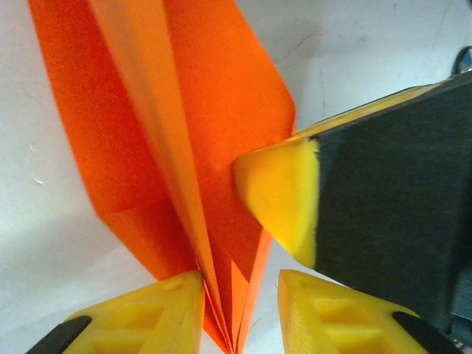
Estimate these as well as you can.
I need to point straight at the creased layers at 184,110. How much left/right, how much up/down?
1 inch to the left; 2 inches up
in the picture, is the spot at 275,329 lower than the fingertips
yes
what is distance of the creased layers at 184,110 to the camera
4 inches
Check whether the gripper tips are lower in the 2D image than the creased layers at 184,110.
yes
